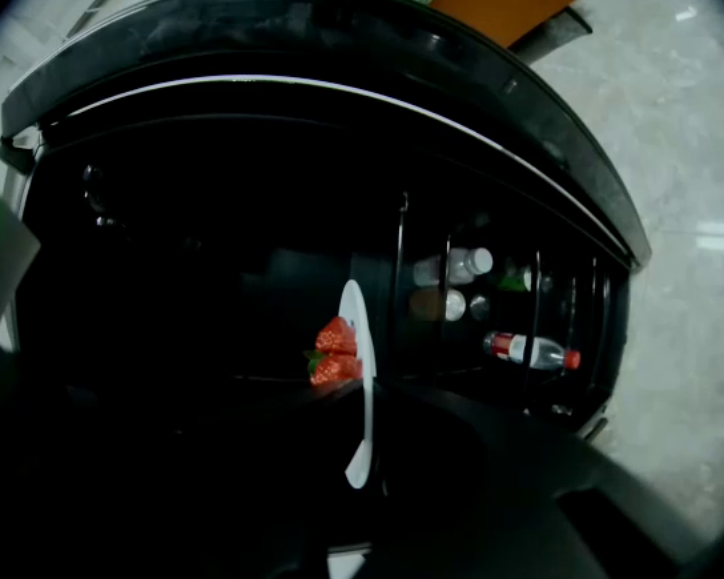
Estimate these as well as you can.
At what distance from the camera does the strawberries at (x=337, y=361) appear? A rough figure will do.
about 5 inches
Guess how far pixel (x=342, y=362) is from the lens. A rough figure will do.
about 5 inches
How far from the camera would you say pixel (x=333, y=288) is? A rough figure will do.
about 15 inches
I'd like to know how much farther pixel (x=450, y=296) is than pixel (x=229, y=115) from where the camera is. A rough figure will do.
about 10 inches
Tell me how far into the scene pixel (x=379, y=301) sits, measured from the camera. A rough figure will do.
about 16 inches
